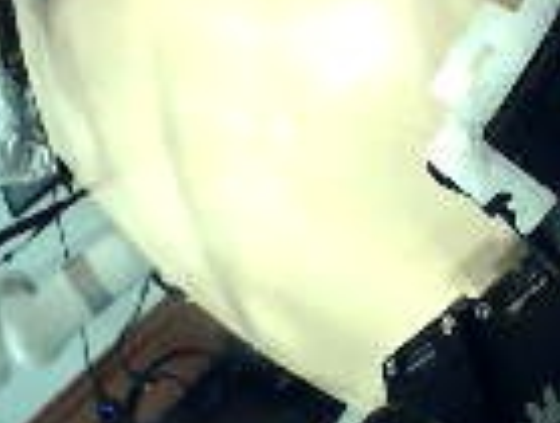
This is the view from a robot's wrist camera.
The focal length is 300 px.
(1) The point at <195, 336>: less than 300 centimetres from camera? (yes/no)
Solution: yes
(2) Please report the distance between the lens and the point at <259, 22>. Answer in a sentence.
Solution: The range from the camera to the point at <259, 22> is 9.0 centimetres.
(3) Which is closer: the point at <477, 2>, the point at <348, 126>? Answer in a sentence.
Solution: Comparing the point at <477, 2> with the point at <348, 126>, the nearer to the camera is the point at <477, 2>.
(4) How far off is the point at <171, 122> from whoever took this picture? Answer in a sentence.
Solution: The distance from the camera to the point at <171, 122> is 17.1 centimetres.
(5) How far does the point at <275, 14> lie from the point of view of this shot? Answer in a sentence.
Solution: The estimated depth of the point at <275, 14> from the camera is 8.4 centimetres.
